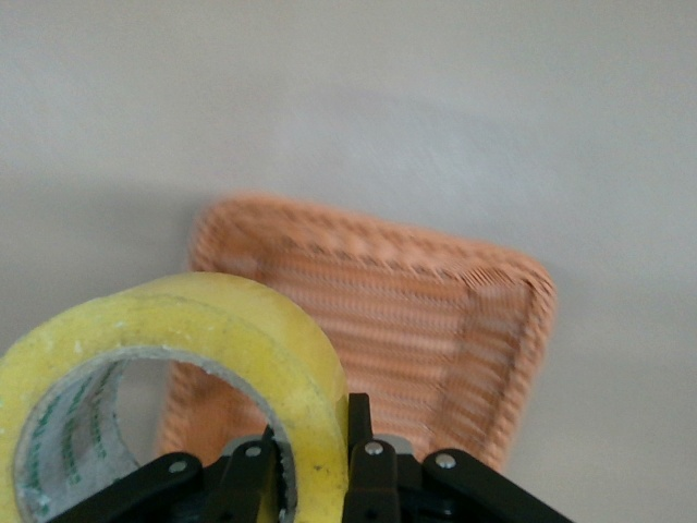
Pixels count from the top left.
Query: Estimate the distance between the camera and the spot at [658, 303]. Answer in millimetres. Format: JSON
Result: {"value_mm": 338}
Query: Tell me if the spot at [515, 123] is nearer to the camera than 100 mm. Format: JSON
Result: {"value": false}
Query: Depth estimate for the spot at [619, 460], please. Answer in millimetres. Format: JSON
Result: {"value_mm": 361}
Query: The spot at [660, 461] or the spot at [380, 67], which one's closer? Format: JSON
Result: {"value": "spot at [380, 67]"}
